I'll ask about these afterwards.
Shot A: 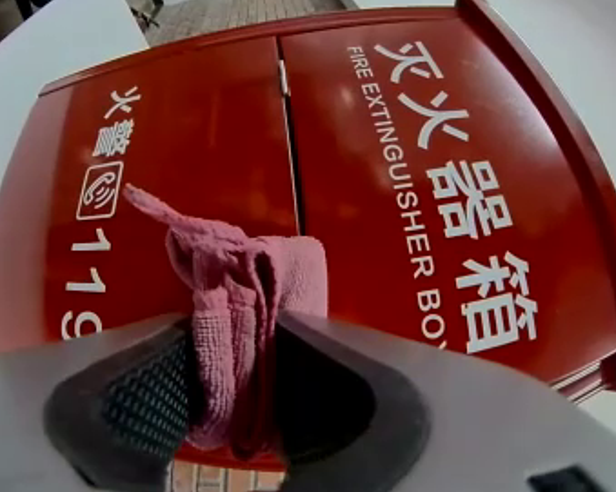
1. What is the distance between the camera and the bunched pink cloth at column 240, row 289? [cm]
10.3 cm.
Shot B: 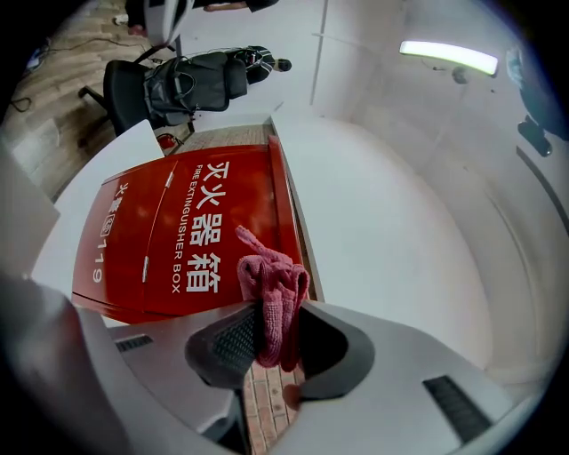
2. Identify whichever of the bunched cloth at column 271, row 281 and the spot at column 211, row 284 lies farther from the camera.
The spot at column 211, row 284 is further.
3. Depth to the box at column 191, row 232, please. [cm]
Maybe 16.2 cm.
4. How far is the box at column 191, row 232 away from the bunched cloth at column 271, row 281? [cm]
About 13.5 cm apart.
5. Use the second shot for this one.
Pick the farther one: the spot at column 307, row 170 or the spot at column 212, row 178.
It's the spot at column 307, row 170.
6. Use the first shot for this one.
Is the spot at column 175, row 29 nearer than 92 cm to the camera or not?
No.
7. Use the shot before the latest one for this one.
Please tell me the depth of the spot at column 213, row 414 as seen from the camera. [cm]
Somewhere near 9.7 cm.
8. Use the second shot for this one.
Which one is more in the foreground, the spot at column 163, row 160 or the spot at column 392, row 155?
Closer: the spot at column 163, row 160
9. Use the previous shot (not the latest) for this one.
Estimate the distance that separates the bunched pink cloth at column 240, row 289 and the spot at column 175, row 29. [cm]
roughly 199.5 cm
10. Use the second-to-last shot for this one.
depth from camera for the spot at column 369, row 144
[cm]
That's 16.5 cm.
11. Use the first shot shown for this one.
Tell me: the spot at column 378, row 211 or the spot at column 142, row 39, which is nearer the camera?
The spot at column 378, row 211, by the look of it.
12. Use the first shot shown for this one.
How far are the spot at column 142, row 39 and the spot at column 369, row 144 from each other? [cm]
Approximately 62.3 cm.
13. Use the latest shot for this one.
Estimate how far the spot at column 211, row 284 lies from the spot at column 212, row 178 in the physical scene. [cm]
My estimate is 17.1 cm.
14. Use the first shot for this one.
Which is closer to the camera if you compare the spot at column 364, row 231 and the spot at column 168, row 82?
The spot at column 364, row 231, I think.
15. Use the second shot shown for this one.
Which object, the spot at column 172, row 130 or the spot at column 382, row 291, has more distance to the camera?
The spot at column 172, row 130 is the farther one.
